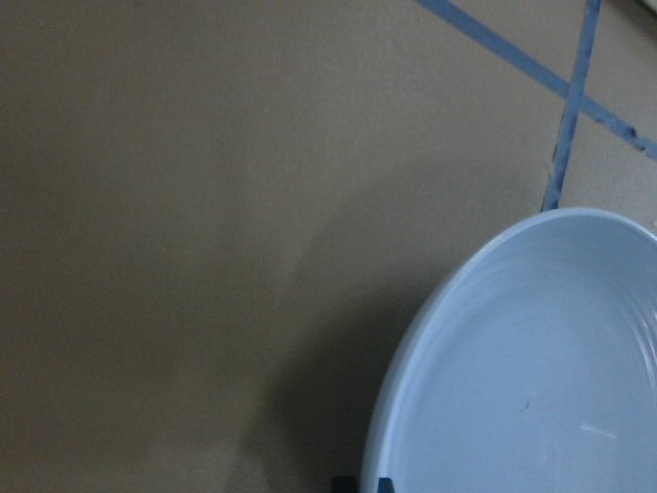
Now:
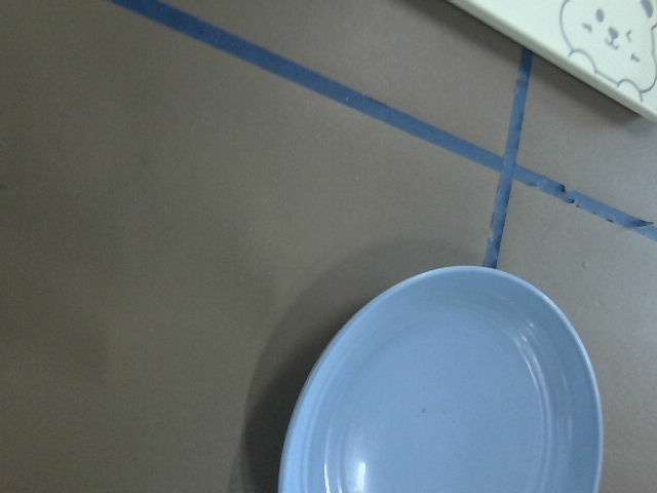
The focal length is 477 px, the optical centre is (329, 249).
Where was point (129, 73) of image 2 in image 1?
out of view
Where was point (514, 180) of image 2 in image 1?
[581, 112]
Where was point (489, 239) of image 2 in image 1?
[550, 175]
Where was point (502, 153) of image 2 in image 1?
[568, 78]
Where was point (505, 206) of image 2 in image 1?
[570, 141]
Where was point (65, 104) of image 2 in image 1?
out of view
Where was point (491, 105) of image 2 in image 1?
[558, 21]
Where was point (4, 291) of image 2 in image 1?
out of view
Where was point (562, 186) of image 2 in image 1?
[632, 129]
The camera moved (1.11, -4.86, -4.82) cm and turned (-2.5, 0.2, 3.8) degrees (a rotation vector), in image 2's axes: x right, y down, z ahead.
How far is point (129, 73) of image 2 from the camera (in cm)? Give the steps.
Same point in image 1: out of view, so can't triangulate
Estimated depth ≈ 20.7 cm
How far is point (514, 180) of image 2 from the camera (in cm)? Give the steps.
Same point in image 1: (581, 112)
Lens distortion: small
Corrected for the turn = (581, 112) rotated by (2.5, -0.2, -3.8) degrees = (572, 73)
Parallax in y = 73 − 180 = -107 px
Pixels from centre = 73 − 249 = -176 px
Depth = (focal length × move down − pixels from centre × move ahead) ÷ parallax = (477 × (-4.86) − (-176) × (-4.82)) ÷ (-107) = (-2318.22 − 848.32) ÷ (-107) = -3166.54 ÷ (-107) = 29.6 cm
